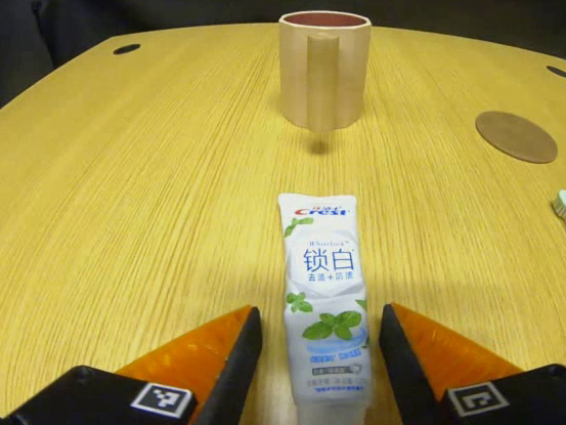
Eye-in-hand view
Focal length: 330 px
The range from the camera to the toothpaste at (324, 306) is 15 centimetres.
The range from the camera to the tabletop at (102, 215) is 21 centimetres.
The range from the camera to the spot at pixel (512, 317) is 14 centimetres.
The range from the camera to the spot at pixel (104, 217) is 21 centimetres.
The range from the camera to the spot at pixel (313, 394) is 12 centimetres.
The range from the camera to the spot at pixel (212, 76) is 37 centimetres.
